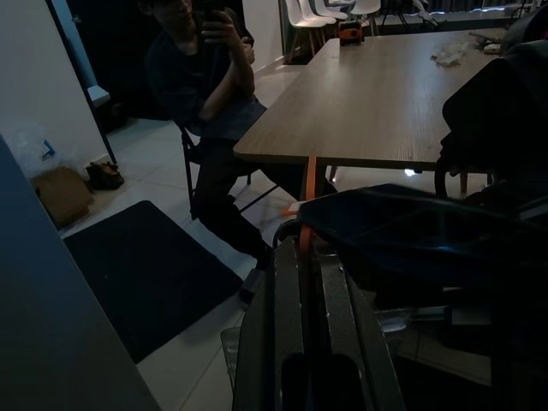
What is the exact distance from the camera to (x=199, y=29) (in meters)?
1.29

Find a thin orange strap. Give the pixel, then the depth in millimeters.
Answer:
(304, 243), 92 millimeters

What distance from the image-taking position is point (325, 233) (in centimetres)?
9.6

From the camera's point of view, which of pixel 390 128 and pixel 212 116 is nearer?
pixel 390 128

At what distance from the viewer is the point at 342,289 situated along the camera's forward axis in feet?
0.26

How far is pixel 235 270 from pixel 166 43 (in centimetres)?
88.2

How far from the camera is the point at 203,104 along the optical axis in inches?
51.60

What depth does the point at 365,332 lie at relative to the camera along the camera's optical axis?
0.07 meters

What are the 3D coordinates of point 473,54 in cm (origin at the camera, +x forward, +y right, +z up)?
(103.5, 60.3, 45.8)

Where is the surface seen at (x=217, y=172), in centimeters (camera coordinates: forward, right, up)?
(108.0, -18.0, 10.3)

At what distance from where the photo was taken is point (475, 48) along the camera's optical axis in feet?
3.54

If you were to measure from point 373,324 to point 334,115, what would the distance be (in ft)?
2.48

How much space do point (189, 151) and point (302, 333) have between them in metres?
1.37

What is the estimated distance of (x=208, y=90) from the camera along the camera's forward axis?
1327 mm

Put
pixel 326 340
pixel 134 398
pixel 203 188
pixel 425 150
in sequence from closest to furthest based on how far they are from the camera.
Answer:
pixel 326 340 < pixel 134 398 < pixel 425 150 < pixel 203 188

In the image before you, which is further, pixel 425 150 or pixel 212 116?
pixel 212 116

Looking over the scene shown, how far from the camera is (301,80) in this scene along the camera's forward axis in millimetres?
1011

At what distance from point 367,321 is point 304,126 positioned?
2.334 feet
